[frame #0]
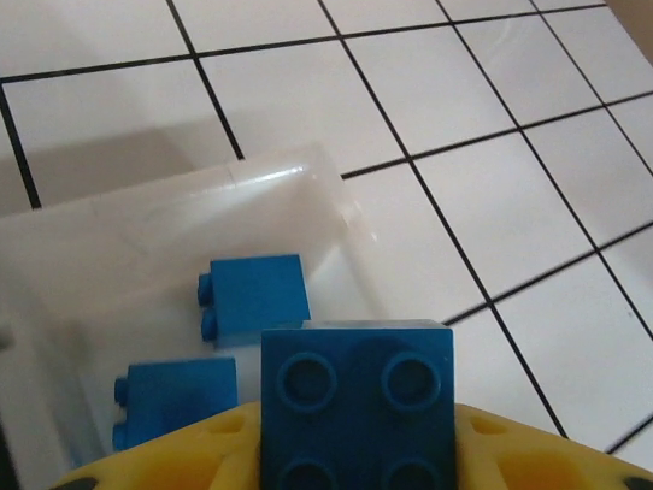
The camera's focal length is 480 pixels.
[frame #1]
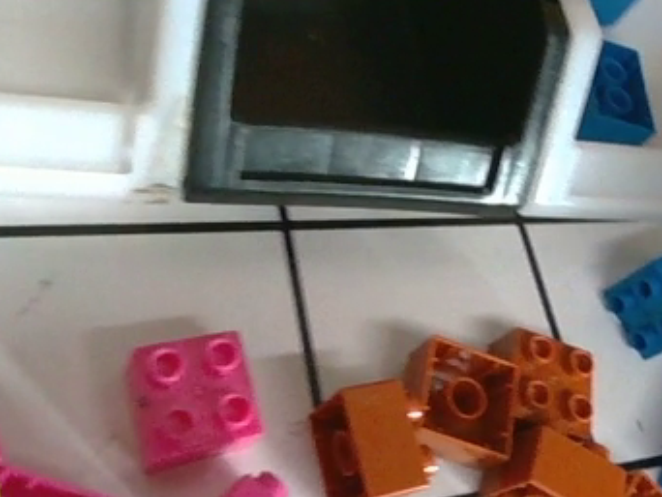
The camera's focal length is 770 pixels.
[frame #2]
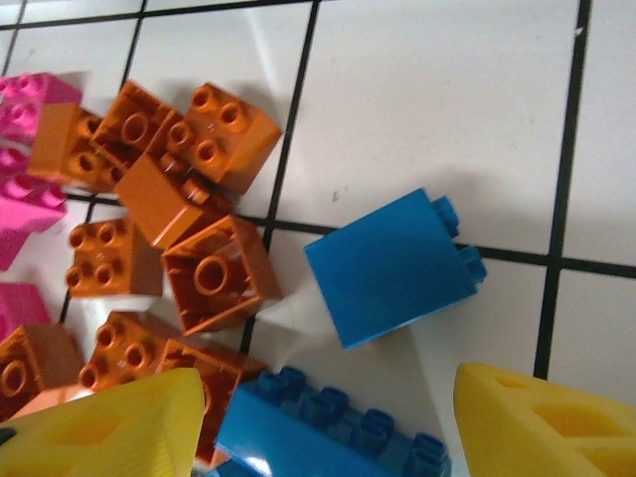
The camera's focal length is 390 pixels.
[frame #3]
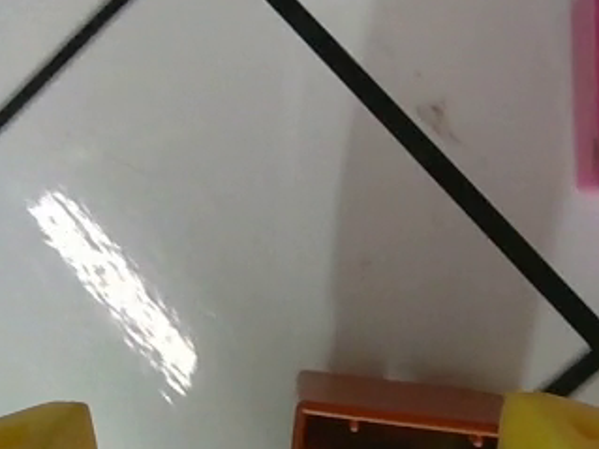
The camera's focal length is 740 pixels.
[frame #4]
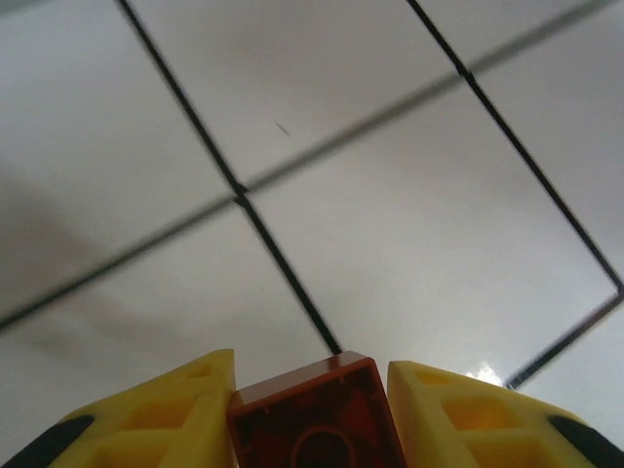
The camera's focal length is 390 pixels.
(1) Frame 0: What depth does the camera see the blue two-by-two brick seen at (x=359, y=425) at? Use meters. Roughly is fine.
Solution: 0.08
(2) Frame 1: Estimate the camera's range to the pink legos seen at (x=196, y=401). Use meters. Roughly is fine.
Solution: 0.21
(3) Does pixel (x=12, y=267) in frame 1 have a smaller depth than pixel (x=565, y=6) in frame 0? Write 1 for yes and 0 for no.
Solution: 1
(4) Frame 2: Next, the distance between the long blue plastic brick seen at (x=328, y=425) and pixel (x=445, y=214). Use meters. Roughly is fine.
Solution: 0.07
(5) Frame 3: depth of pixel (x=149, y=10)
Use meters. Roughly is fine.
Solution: 0.13
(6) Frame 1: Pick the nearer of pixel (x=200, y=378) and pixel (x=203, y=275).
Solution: pixel (x=200, y=378)
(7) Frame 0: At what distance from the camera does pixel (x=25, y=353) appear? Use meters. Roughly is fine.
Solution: 0.13
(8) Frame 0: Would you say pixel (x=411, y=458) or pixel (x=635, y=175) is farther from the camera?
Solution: pixel (x=635, y=175)
